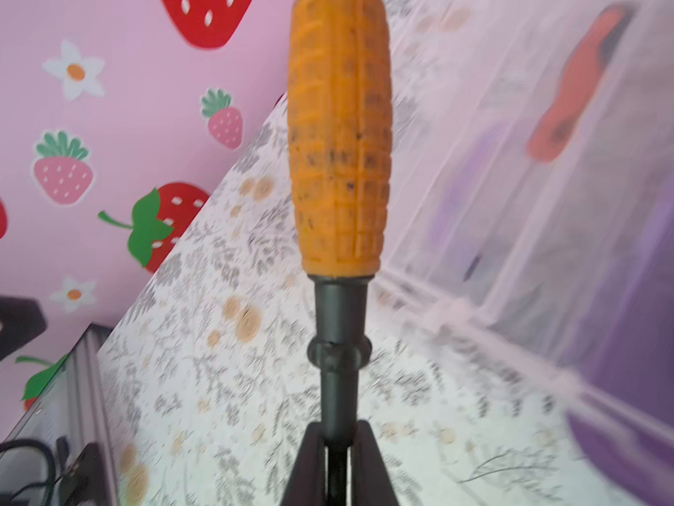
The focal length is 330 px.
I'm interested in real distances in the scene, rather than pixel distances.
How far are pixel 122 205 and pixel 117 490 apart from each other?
0.37 meters

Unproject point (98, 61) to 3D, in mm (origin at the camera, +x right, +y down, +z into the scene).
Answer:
(-315, -237, 436)

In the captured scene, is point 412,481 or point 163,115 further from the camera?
point 163,115

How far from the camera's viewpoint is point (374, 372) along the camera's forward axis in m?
0.26

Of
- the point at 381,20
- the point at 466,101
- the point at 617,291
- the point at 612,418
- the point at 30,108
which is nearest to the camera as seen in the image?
the point at 381,20

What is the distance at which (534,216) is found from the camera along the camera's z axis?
245mm

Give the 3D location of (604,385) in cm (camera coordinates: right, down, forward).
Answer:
(15.3, 7.1, 18.5)

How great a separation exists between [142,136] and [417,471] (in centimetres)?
54.1

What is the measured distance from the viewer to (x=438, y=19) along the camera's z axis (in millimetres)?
400

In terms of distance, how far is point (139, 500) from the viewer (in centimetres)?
35.0

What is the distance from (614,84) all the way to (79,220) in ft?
2.16

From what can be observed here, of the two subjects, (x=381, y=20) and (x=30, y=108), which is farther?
(x=30, y=108)

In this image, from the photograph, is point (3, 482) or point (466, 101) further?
point (3, 482)

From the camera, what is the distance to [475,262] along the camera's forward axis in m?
0.26

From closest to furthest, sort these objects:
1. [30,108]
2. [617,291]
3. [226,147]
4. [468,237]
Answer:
[617,291] → [468,237] → [30,108] → [226,147]

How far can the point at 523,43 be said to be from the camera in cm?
31.6

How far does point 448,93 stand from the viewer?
13.47 inches

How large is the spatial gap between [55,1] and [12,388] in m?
0.55

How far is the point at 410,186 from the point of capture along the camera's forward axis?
320 mm

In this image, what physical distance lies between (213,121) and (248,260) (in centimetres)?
27.4

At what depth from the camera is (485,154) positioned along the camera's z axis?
28.9cm

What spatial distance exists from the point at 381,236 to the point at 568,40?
0.34 metres

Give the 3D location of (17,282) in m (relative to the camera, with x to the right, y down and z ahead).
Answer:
(-0.468, 0.040, 0.483)
